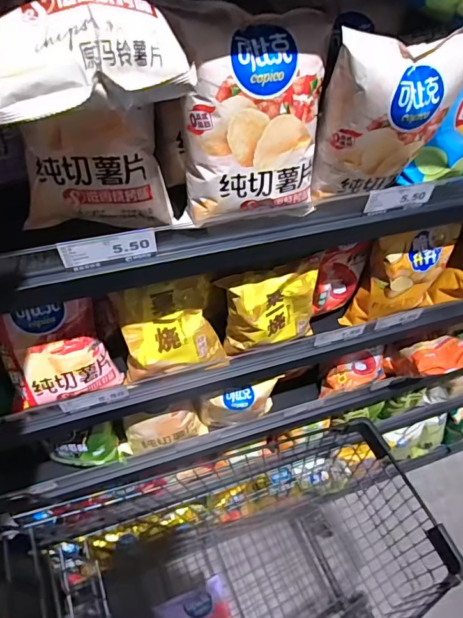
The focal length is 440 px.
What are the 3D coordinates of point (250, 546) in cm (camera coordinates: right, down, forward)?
(5.3, 62.5, 117.2)

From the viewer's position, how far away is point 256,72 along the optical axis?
1.187ft

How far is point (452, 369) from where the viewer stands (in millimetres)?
857

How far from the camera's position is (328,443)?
1.137 m

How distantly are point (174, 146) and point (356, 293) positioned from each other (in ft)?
1.299

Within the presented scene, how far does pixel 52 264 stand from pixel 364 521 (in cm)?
89.9

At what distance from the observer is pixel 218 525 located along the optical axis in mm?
1165

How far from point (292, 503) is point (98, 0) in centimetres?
122.1

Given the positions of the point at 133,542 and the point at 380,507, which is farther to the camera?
the point at 133,542

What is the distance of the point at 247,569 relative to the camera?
1140 millimetres

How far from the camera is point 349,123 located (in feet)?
1.339

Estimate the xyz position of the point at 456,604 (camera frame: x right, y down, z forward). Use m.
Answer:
(0.675, 0.885, 1.280)

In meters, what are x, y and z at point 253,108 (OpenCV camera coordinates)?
(0.020, -0.172, 0.381)

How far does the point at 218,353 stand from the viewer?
27.00 inches

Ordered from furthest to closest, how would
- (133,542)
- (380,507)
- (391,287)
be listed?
(133,542)
(380,507)
(391,287)

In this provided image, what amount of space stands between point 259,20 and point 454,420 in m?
1.303

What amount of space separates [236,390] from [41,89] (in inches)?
22.93

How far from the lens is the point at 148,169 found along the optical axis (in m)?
0.450

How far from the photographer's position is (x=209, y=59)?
0.350 m

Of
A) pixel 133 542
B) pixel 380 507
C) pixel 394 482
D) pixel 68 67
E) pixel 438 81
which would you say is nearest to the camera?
pixel 68 67

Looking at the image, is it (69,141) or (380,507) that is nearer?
(69,141)

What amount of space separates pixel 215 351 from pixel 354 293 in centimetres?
25.3

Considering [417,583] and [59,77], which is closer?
[59,77]
